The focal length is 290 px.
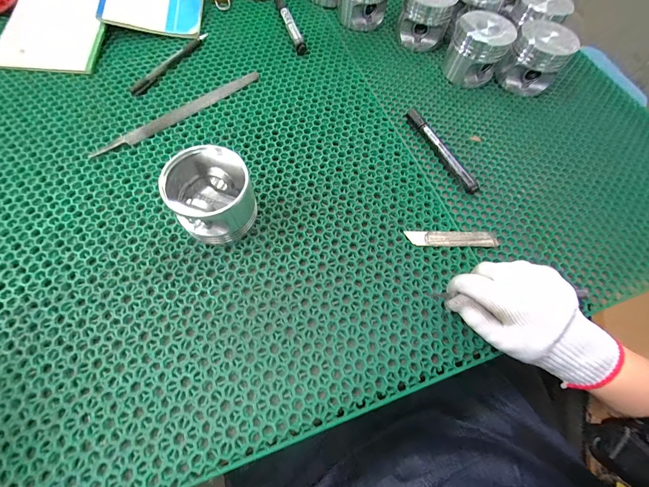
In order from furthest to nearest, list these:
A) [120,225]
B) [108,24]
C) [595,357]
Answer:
[108,24] > [120,225] > [595,357]

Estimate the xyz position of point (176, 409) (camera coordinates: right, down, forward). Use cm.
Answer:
(-13.0, 14.5, 25.2)

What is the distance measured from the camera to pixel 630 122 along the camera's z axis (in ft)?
1.35

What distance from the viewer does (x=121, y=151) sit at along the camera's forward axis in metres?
0.36

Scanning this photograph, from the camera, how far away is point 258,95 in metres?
0.41

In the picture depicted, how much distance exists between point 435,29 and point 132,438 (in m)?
0.64

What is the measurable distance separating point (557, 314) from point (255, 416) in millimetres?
277

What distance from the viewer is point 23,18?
421 mm

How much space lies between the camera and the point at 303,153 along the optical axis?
1.219 feet

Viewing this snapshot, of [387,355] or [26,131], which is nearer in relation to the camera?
[387,355]

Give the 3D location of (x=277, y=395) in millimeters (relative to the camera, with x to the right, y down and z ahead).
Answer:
(-42, 137, 260)

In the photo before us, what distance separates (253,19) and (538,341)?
0.59 m

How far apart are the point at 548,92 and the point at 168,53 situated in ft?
1.94

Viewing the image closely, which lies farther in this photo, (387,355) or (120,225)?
(120,225)

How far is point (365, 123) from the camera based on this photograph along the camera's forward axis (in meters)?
0.40

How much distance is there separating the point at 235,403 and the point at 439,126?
0.42 meters

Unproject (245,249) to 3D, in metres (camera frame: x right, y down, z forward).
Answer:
(-0.086, 0.007, 0.315)

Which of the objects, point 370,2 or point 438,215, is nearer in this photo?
point 438,215

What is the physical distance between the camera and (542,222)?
1.158 feet

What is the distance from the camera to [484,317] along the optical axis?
0.26 metres

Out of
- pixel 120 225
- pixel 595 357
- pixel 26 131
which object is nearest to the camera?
pixel 595 357

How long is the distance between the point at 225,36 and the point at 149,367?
48.1 centimetres

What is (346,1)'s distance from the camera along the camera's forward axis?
0.46m
